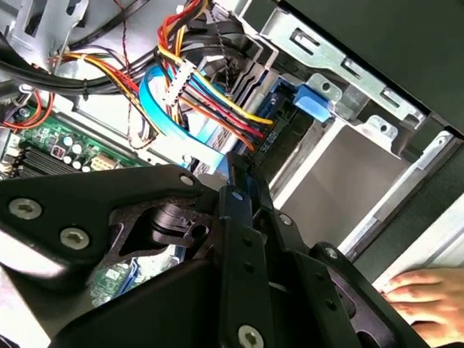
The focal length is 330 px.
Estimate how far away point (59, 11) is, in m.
0.219
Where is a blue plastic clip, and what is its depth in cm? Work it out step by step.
Location: (311, 99)
Opposite edges: (297, 93), (332, 117)
Size in the image = √((332 − 297)² + (117 − 93)²) = 42 px
Actual size ≈ 2.0 cm
Depth = focal length × actual size / size in the image = 330 × 2.0 / 42 = 15.7 cm
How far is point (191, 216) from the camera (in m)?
0.112
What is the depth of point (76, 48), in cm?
27.6
